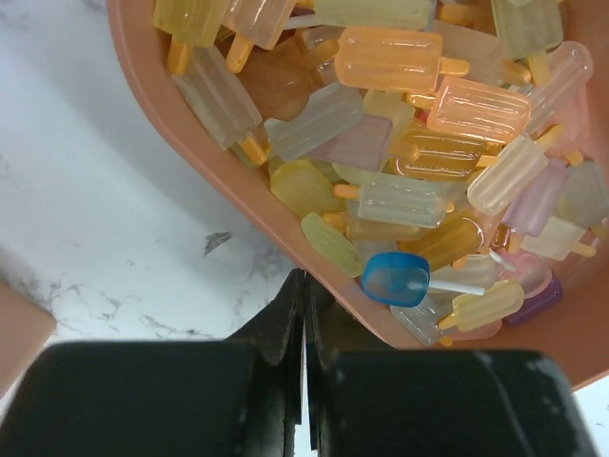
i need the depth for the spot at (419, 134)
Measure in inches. That's 4.1 inches.
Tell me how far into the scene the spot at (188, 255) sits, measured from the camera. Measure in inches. Depth: 5.8 inches.
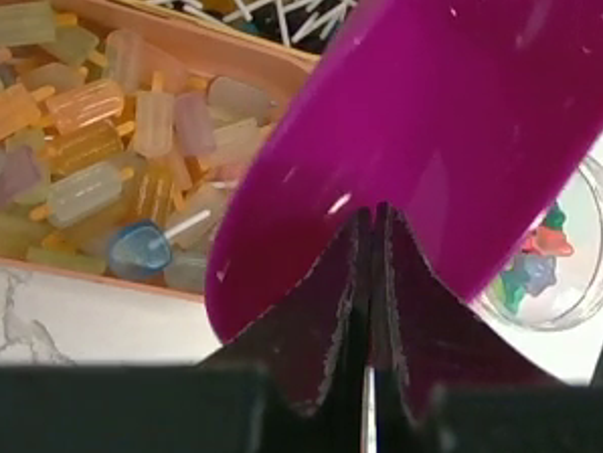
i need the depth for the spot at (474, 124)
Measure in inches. That's 6.3 inches.
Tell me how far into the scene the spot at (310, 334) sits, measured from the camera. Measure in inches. Depth: 3.6 inches.
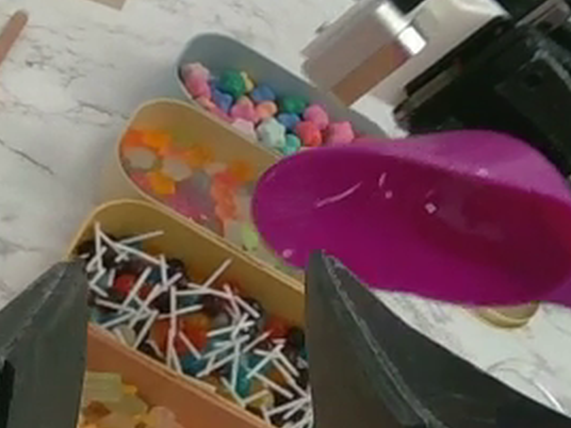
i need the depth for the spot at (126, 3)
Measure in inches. That's 27.1 inches.
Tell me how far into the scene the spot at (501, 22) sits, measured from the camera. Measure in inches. Depth: 12.8 inches.
